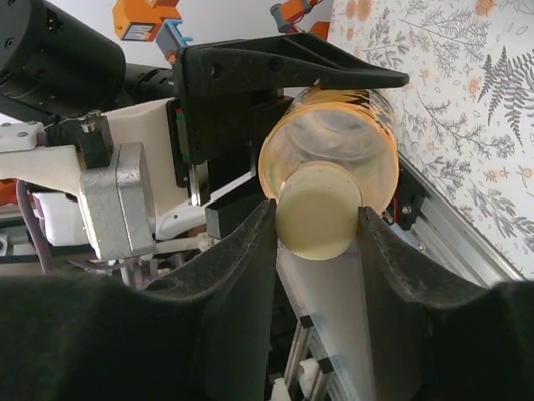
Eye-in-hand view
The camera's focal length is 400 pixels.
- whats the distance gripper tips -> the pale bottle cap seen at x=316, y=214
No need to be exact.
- Distance from the claw tips to the pale bottle cap seen at x=316, y=214 is estimated at 2 centimetres.
